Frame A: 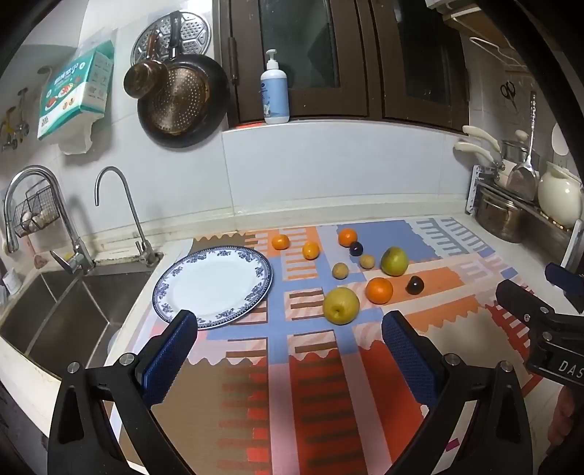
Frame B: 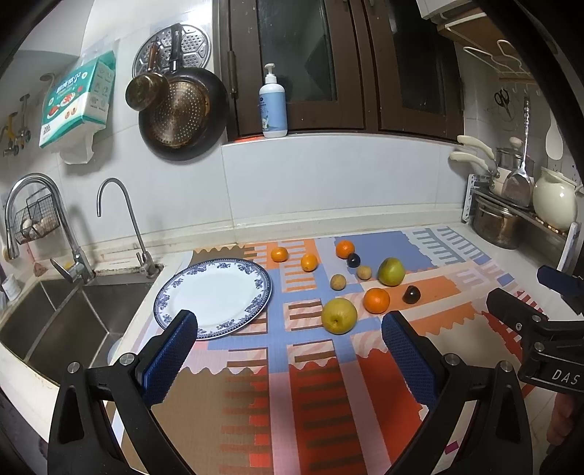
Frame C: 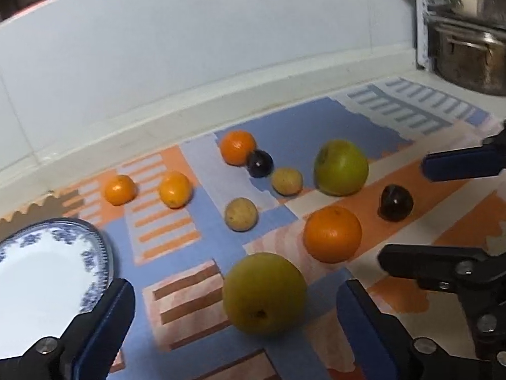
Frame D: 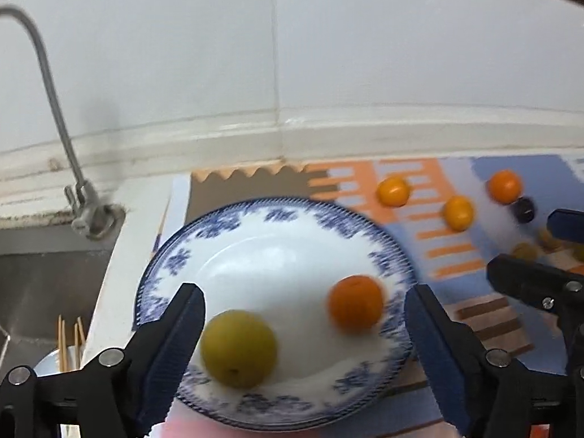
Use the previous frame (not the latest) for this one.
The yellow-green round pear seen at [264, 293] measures 4.7 centimetres across.
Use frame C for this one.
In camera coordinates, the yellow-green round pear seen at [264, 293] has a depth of 15.7 centimetres.
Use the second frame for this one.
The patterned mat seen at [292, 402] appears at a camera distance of 20.3 centimetres.
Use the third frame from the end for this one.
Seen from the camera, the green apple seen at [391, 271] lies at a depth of 34.3 centimetres.
